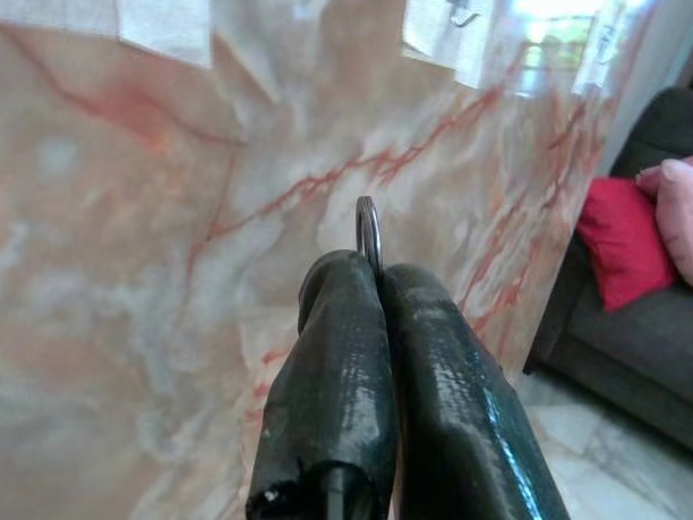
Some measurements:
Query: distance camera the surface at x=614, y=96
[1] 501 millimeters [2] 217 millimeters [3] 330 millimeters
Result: 1
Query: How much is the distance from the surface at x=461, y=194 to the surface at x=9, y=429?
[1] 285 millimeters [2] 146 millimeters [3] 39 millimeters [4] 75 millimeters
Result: 1
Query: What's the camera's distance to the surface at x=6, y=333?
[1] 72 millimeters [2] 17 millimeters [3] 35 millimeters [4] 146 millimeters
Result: 4
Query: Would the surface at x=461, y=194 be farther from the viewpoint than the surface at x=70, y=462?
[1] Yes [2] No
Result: 1
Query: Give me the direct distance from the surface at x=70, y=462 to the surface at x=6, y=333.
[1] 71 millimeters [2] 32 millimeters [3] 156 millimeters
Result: 1
